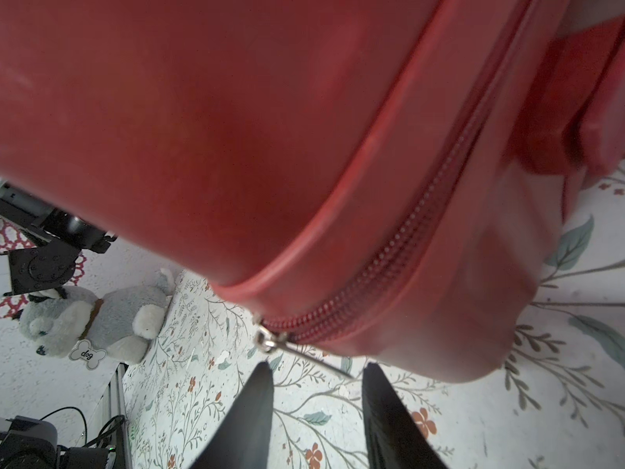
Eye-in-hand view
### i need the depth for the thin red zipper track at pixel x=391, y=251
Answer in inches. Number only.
2.3

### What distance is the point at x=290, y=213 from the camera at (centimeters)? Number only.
5.1

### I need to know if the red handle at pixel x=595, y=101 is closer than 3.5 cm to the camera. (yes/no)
no

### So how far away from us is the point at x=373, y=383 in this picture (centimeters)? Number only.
8.3

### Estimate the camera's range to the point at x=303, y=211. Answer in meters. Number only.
0.051

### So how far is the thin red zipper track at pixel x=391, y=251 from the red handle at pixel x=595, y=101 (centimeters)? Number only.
7.8

